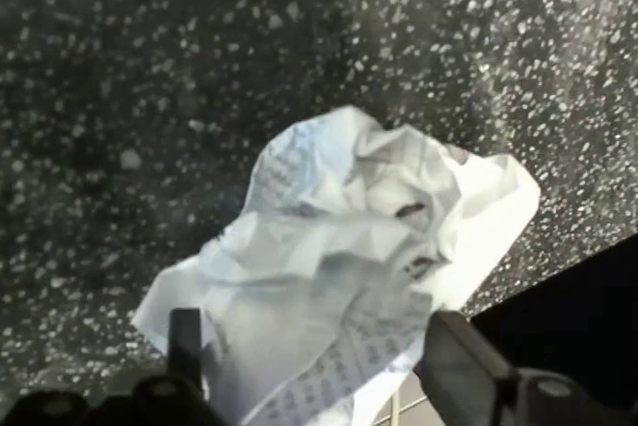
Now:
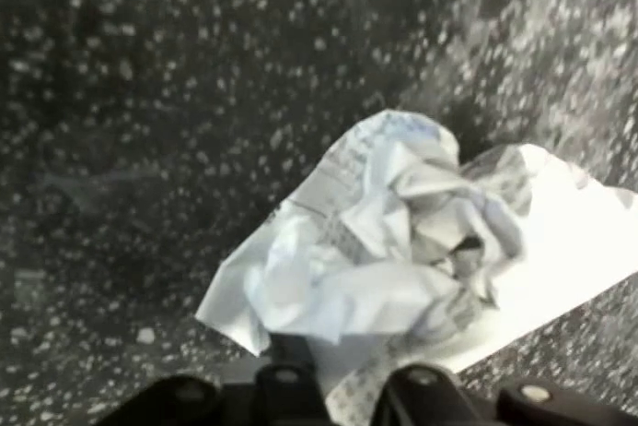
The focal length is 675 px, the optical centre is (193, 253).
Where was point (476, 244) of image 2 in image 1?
moved
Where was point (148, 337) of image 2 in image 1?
[133, 161]
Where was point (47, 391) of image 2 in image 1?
[45, 253]
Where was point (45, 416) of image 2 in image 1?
[55, 283]
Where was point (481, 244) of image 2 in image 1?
moved
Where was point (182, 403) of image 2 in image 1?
on the gripper
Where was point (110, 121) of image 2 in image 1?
out of view
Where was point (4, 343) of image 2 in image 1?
out of view
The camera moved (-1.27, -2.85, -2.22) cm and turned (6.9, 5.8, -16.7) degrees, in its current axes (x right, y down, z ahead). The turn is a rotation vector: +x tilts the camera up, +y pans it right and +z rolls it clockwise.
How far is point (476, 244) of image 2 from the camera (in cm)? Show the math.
Same point in image 1: it moved, so can't triangulate
Depth by eye ≈ 14.3 cm
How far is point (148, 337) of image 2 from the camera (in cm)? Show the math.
Same point in image 1: (133, 161)
Lens distortion: small
Without the rotation = (133, 161) rotated by (-6.9, -5.8, 16.7) degrees = (83, 218)
Shift in y = 218 − 337 = -119 px
Pixels from centre = 218 − 253 = -35 px
Depth = (focal length × move down − pixels from centre × move ahead) / shift = (675 × (-2.85) − (-35) × (-2.22)) / (-119) = (-1923.75 − 77.7) / (-119) = -2001.45 / (-119) = 16.8 cm
